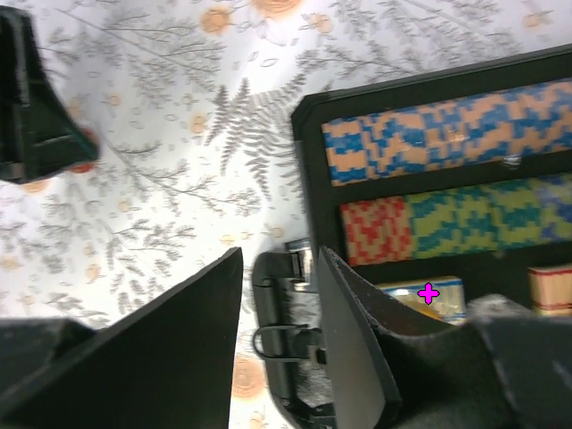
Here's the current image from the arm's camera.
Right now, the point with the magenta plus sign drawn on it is ten centimetres from the gripper tips.
